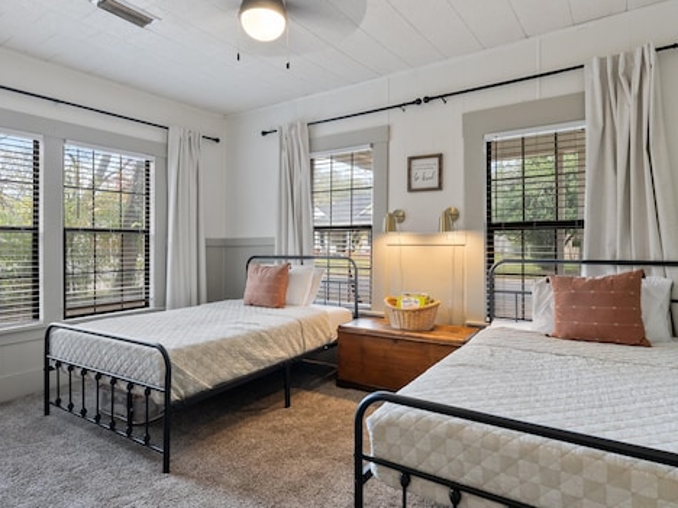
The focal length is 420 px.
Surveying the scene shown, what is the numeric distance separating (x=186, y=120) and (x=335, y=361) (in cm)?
301

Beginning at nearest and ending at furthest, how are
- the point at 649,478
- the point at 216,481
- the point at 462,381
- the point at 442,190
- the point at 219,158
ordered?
1. the point at 649,478
2. the point at 462,381
3. the point at 216,481
4. the point at 442,190
5. the point at 219,158

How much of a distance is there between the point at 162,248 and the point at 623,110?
4.12 meters

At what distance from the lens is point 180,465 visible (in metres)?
2.30

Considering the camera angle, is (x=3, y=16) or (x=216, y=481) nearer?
(x=216, y=481)

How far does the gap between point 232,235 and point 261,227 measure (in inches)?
18.1

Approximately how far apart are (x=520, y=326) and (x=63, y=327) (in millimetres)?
3055

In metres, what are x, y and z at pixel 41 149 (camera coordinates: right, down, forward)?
(-2.46, -0.87, 3.51)

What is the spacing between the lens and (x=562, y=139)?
3.08 meters

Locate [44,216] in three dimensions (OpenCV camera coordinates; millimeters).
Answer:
(-2442, -317, 3535)

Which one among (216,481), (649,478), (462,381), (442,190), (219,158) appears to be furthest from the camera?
(219,158)

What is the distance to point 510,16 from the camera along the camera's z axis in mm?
2778

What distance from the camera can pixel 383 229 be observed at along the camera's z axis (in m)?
3.82

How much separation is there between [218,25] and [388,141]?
1.69 metres

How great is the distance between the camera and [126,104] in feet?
13.3

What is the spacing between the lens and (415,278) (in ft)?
12.1

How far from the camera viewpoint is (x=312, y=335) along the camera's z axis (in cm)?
339

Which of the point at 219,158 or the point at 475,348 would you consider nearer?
the point at 475,348

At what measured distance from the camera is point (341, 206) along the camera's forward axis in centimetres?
418

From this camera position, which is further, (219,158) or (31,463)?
(219,158)

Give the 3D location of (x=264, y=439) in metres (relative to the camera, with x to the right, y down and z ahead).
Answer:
(-0.45, 1.11, 2.60)

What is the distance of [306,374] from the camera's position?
153 inches

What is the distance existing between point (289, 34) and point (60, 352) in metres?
2.65
